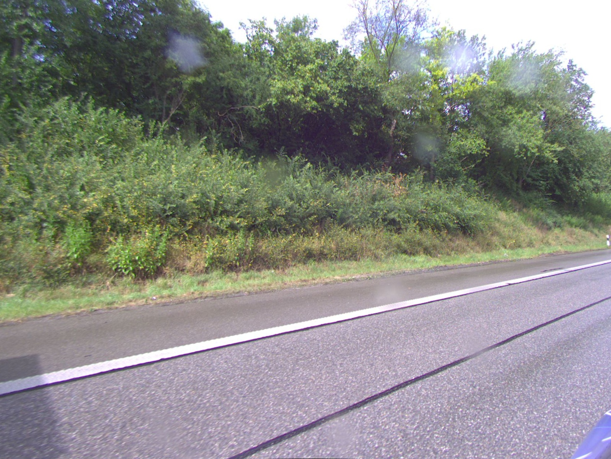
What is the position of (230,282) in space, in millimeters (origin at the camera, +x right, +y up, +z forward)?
(-2105, -1433, 10802)

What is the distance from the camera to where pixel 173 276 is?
10.6m

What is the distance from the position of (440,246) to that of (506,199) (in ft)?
54.9

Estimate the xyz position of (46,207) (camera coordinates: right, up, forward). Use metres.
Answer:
(-6.42, 0.53, 9.53)

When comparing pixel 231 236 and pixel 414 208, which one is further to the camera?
pixel 414 208

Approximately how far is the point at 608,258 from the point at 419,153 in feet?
47.6

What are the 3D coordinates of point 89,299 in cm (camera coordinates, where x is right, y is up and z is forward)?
(-430, -133, 767)

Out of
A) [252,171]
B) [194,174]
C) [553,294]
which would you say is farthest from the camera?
[252,171]

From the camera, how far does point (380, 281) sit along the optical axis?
410 inches

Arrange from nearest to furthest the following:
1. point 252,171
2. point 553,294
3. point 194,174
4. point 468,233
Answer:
point 553,294
point 194,174
point 252,171
point 468,233

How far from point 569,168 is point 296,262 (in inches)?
1521

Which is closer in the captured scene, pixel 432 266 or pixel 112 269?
pixel 112 269

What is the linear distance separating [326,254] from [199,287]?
636 centimetres

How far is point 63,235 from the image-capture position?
381 inches

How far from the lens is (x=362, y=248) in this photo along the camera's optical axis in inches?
625

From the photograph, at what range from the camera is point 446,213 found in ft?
73.0

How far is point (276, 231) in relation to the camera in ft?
45.6

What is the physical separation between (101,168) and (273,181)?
6.55m

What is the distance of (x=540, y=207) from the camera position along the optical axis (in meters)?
34.8

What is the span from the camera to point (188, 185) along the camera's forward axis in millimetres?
11770

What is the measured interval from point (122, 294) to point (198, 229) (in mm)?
3672

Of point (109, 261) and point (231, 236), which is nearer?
point (109, 261)

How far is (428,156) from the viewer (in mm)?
29353
